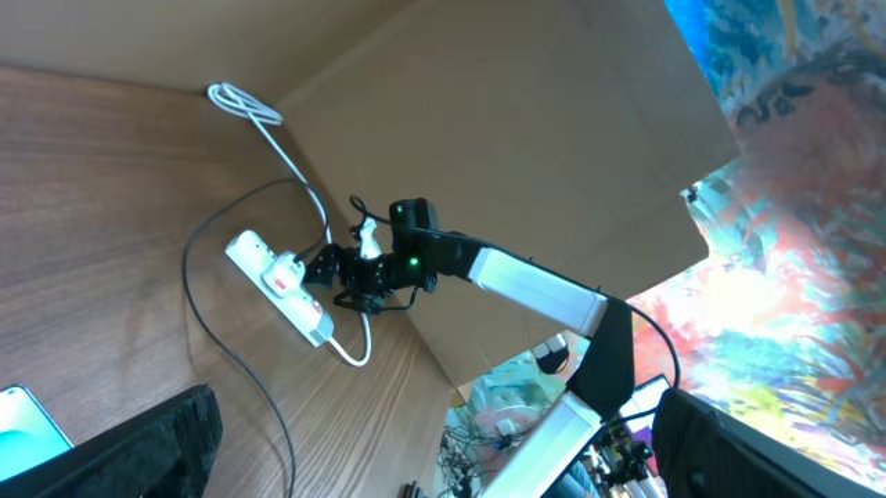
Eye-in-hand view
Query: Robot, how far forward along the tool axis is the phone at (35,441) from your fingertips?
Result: 0.161 m
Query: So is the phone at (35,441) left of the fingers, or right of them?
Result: left
